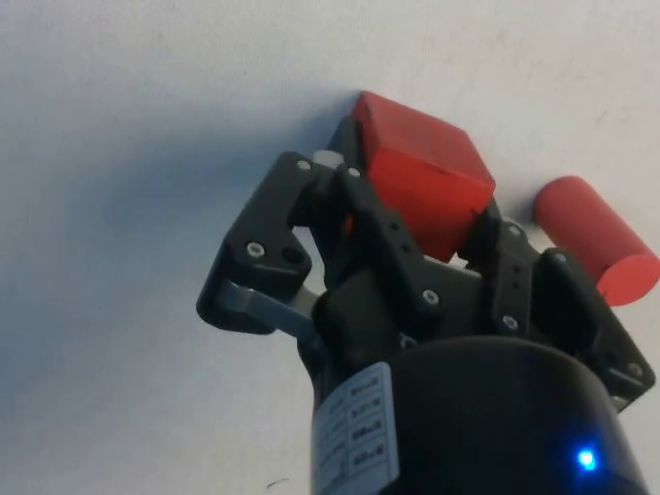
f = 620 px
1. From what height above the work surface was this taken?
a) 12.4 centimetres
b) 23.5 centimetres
b
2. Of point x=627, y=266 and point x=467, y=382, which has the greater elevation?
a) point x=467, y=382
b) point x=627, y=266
a
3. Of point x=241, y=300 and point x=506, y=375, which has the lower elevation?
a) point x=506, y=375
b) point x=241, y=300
b
